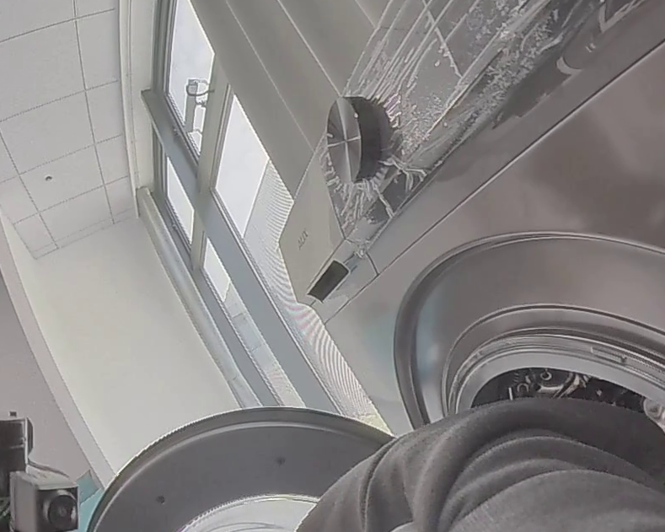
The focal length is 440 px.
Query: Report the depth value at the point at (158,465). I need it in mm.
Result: About 408 mm from the camera.
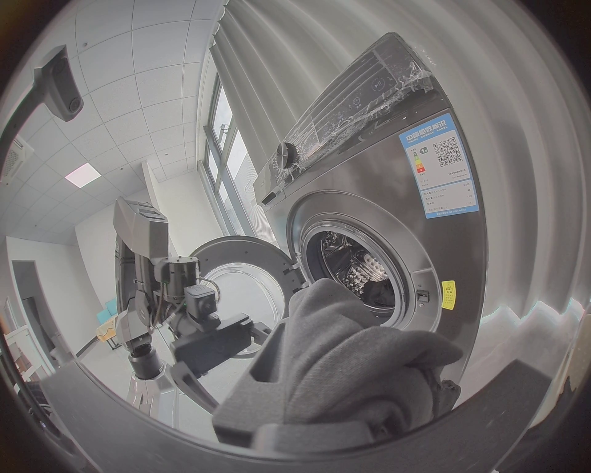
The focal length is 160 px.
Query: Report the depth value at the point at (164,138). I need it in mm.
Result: About 2073 mm from the camera.
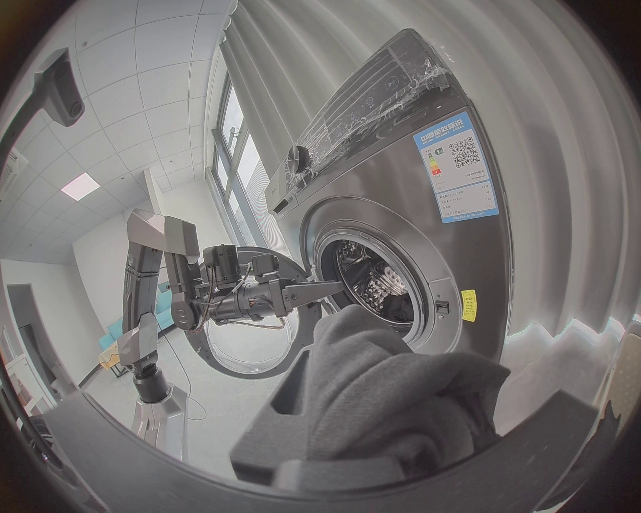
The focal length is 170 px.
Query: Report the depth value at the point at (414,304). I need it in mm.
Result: About 277 mm from the camera.
